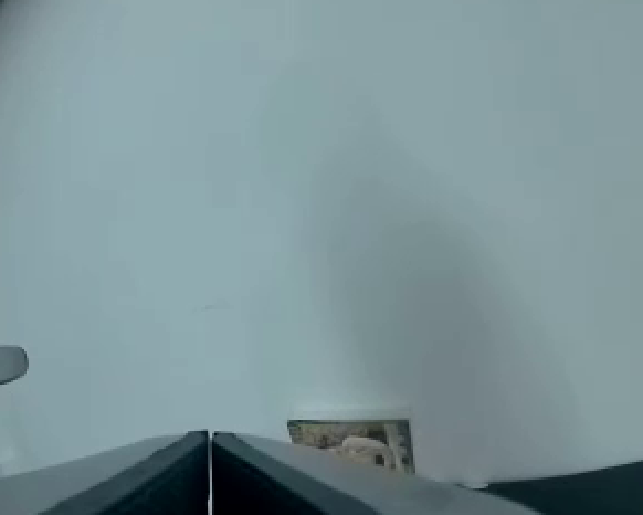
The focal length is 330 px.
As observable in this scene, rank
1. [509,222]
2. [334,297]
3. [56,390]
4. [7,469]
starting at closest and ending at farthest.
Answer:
[509,222], [334,297], [56,390], [7,469]

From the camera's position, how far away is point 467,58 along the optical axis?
1.673ft

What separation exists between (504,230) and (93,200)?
913mm

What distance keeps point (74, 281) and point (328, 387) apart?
2.534ft

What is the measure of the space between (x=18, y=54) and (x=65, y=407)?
144.8cm

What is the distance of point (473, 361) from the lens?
1.715 ft

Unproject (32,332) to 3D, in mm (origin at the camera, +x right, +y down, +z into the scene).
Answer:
(-1018, 270, 877)

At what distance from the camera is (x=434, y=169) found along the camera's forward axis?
1.752ft

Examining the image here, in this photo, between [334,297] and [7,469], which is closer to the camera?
[334,297]

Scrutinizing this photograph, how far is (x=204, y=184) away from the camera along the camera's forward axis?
65.0cm

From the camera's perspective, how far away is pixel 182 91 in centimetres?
65.6

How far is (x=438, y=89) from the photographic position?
0.53 meters

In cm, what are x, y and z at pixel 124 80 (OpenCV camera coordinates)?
(-47.1, -47.4, 70.6)

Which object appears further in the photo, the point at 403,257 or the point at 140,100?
the point at 140,100

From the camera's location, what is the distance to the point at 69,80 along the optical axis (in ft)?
2.54

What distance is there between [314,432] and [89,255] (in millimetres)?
730

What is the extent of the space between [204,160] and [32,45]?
1.05 meters

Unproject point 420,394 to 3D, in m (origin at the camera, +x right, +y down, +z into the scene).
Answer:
(0.171, 0.219, 0.545)

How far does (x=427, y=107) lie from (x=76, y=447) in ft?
4.50

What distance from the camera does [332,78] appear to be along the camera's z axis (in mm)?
571

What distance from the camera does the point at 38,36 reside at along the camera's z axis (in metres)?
0.83

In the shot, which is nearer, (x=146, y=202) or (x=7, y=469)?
(x=146, y=202)

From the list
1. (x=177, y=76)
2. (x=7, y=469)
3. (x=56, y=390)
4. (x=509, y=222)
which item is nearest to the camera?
(x=509, y=222)
